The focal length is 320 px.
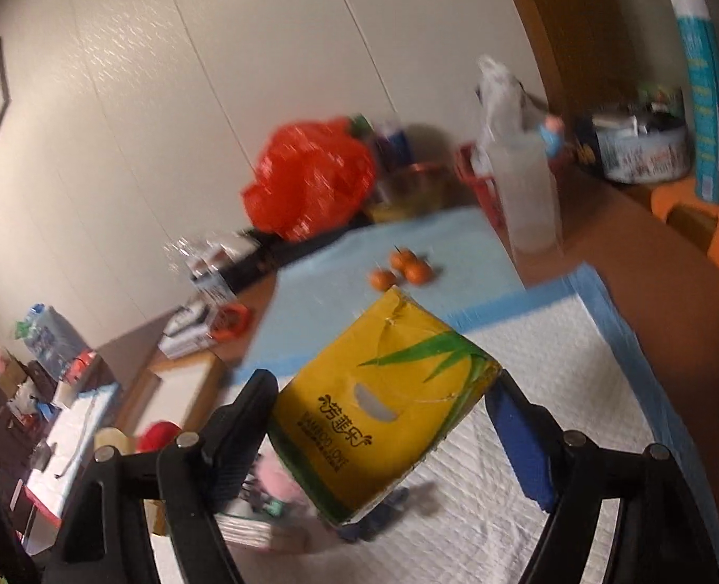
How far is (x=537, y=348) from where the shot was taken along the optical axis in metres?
0.27

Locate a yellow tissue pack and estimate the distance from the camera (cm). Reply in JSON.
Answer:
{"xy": [384, 414], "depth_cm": 8.9}

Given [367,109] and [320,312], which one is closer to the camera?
[320,312]

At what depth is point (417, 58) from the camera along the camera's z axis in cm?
60.2

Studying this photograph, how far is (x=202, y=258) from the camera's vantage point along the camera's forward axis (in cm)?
70.2

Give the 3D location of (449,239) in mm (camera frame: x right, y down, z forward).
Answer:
(141, -83, 493)

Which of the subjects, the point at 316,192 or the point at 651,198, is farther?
the point at 316,192

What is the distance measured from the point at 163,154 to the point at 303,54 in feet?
1.61

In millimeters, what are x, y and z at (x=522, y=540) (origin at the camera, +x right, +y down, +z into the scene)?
(105, 168, 149)

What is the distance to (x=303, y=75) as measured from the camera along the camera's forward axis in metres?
0.64

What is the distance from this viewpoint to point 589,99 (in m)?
0.50

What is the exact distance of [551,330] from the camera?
10.87 inches

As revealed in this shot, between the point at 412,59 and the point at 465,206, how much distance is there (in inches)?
15.58

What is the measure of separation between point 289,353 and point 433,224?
31.5 cm

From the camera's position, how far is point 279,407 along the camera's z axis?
0.333 ft

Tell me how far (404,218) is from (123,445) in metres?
0.61

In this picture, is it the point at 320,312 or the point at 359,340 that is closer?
the point at 359,340

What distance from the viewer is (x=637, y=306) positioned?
0.782ft
